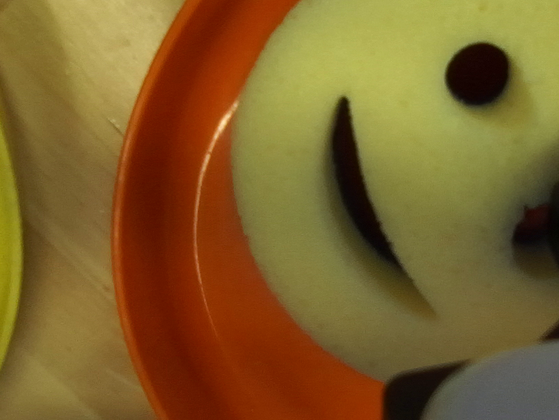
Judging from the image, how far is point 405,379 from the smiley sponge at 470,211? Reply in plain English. I'd say 64mm.
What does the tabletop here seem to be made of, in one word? Wood
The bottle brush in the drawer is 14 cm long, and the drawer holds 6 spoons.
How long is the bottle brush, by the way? 14 cm
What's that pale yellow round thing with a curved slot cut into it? A smiley face sponge
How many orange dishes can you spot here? There is one orange dish.
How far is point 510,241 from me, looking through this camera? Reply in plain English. Roughly 159mm from the viewpoint.
